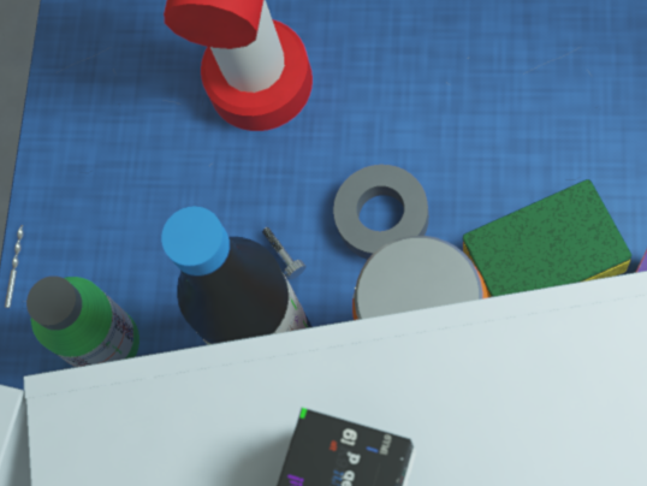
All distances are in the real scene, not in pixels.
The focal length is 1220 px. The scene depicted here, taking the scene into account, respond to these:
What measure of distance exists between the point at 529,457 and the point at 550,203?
1.097 ft

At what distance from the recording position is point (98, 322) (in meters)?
0.742

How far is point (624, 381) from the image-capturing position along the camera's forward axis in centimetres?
47.3

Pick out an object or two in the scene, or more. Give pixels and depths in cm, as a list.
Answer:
- sponge (548, 244): 77.1 cm
- bottle (227, 282): 62.4 cm
- bolt (285, 256): 81.5 cm

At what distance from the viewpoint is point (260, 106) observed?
82.3 cm

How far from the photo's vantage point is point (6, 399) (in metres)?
0.502

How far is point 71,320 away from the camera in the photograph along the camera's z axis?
0.723m

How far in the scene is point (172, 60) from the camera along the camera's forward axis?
2.893ft

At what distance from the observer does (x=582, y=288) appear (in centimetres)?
48.6

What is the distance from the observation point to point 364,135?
2.773ft

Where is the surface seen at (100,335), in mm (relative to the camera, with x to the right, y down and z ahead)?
(-136, 56, 746)

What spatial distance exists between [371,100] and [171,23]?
0.596 ft

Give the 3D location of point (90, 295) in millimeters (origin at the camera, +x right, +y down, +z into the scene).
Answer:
(-141, 32, 742)
